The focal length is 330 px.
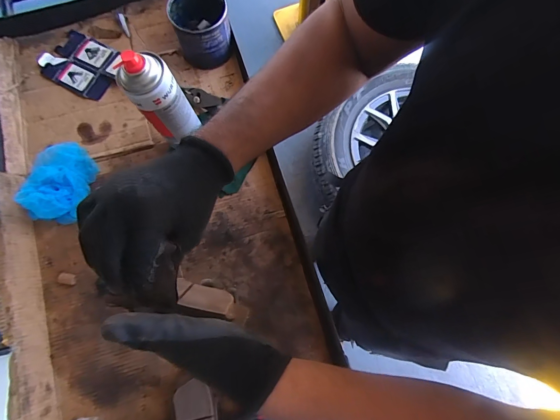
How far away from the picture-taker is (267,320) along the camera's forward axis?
0.526 meters

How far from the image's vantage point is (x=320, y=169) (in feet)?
3.980

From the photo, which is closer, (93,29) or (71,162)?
(71,162)

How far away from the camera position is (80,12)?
0.661 meters

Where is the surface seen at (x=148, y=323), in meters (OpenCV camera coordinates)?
(-0.101, 0.088, 0.252)

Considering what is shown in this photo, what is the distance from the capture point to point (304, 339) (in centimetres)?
52.6

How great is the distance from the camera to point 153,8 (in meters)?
0.659

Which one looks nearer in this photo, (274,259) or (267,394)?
(267,394)

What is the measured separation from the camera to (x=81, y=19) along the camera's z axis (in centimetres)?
67.1

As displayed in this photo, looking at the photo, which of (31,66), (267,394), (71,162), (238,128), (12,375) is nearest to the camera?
(267,394)

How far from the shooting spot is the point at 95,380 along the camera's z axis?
1.657ft

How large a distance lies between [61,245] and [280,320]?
0.394m

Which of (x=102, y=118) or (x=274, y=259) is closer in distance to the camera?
(x=274, y=259)

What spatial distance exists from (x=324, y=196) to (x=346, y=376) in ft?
3.251

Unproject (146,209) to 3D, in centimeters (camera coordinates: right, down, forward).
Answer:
(-10.8, 0.0, 26.4)

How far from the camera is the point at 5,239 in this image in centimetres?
50.8

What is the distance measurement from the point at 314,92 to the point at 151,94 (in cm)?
20.6

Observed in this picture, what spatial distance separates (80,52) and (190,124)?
33.6 centimetres

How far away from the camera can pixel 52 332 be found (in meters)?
0.516

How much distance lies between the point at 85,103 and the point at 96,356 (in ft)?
1.482

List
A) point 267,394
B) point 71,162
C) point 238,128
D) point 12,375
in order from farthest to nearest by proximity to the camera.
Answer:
point 71,162
point 12,375
point 238,128
point 267,394

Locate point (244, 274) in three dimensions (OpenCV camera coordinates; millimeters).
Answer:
(-60, 109, 548)

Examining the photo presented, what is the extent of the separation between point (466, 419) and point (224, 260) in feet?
1.262
